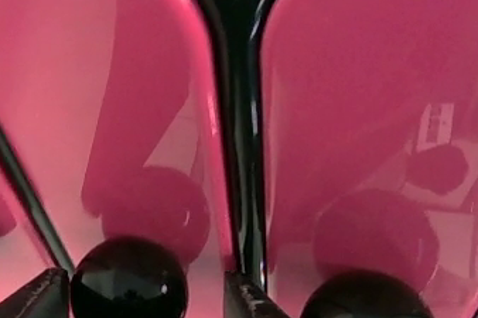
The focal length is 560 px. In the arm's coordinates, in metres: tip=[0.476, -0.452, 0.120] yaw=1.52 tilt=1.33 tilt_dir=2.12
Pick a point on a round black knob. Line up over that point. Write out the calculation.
Round black knob: at (129, 284)
Spot straight below the gripper: (144, 281)
Gap right in the picture ≈ -0.019 m
Gap up in the picture ≈ 0.007 m
Picture right, in the arm's axes = (cos(yaw), sin(yaw)) = (cos(1.52), sin(1.52)) = (0.051, 0.999)
Picture up, in the arm's axes = (-sin(yaw), cos(yaw)) = (-0.999, 0.051)
Move = gap right × picture right + gap up × picture up = -0.019 × (0.051, 0.999) + 0.007 × (-0.999, 0.051) = (-0.008, -0.019) m
Target = tip + move = (0.476, -0.452) + (-0.008, -0.019) = (0.468, -0.471) m
Distance to move = √((-0.008)² + (-0.019)²) = 0.021 m
Already lined up (within 0.02 m)? 0.021 ≥ 0.02, so no
